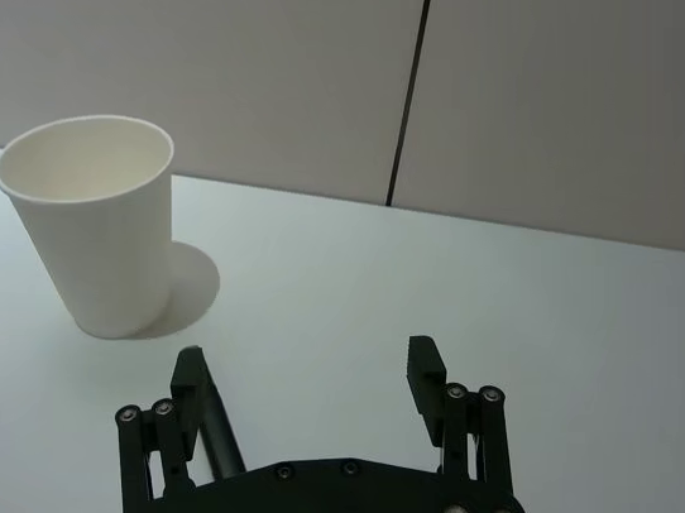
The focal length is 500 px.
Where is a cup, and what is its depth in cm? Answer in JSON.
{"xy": [89, 223], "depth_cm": 24.1}
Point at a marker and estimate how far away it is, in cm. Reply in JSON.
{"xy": [216, 437], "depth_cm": 25.0}
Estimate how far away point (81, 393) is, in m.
0.284
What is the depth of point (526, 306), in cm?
33.8
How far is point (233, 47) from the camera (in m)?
0.363
